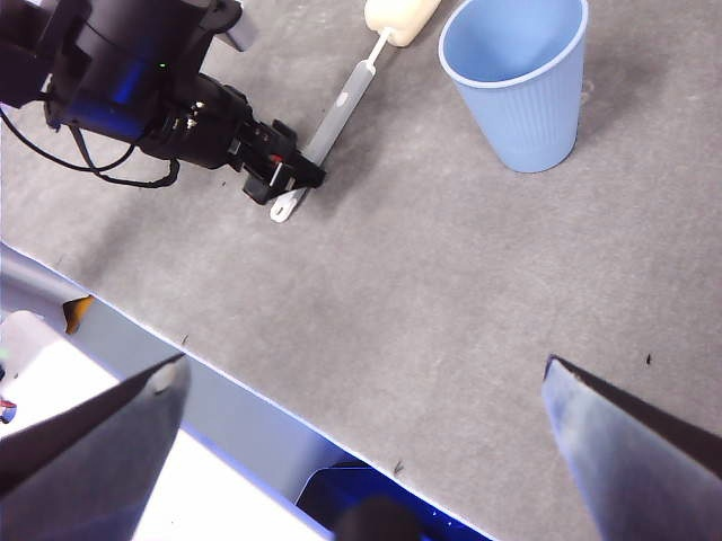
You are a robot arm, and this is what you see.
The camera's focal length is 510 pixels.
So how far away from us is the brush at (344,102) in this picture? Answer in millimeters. 460 mm
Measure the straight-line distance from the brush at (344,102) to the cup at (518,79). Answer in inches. 8.6 in
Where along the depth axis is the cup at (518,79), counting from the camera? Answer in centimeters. 27.3 cm
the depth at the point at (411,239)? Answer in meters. 0.386 m
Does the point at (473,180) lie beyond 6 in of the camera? yes
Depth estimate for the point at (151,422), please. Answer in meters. 0.106 m
